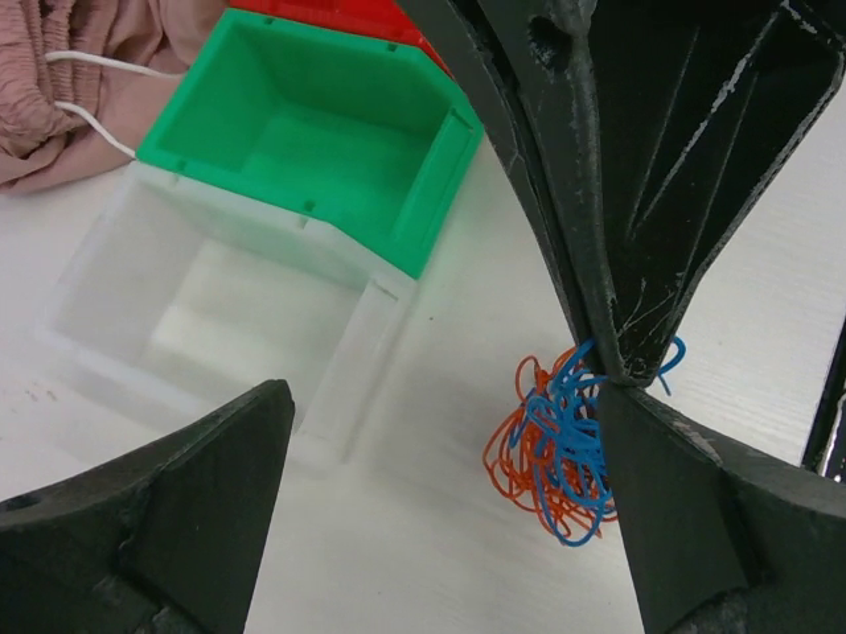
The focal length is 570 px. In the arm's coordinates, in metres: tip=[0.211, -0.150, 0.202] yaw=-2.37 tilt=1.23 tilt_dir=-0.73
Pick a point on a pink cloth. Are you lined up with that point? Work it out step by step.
Pink cloth: at (23, 145)
Going straight down, the gripper lands at: (504, 458)
Error right in the picture ≈ -0.334 m
Error up in the picture ≈ 0.223 m
Picture right, in the arm's axes = (cos(yaw), sin(yaw)) = (cos(-2.37), sin(-2.37)) = (-0.717, -0.697)
Picture up, in the arm's axes = (-sin(yaw), cos(yaw)) = (0.697, -0.717)
Move = error right * picture right + error up * picture up = -0.334 * (-0.717, -0.697) + 0.223 * (0.697, -0.717) = (0.395, 0.073) m
New position = tip + move = (0.211, -0.150) + (0.395, 0.073) = (0.606, -0.077) m
Length of the move = sqrt(0.395^2 + 0.073^2) = 0.402 m
Lined up (within 0.02 m)? 0.402 >= 0.02, so no
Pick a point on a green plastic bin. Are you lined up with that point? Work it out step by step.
Green plastic bin: at (315, 119)
Going straight down, the gripper lands at: (504, 458)
Error right in the picture ≈ -0.131 m
Error up in the picture ≈ 0.249 m
Picture right, in the arm's axes = (cos(yaw), sin(yaw)) = (cos(-2.37), sin(-2.37)) = (-0.717, -0.697)
Picture up, in the arm's axes = (-sin(yaw), cos(yaw)) = (0.697, -0.717)
Move = error right * picture right + error up * picture up = -0.131 * (-0.717, -0.697) + 0.249 * (0.697, -0.717) = (0.267, -0.087) m
New position = tip + move = (0.211, -0.150) + (0.267, -0.087) = (0.478, -0.237) m
Length of the move = sqrt(0.267^2 + (-0.087)^2) = 0.281 m
Lined up (within 0.02 m)? 0.281 >= 0.02, so no
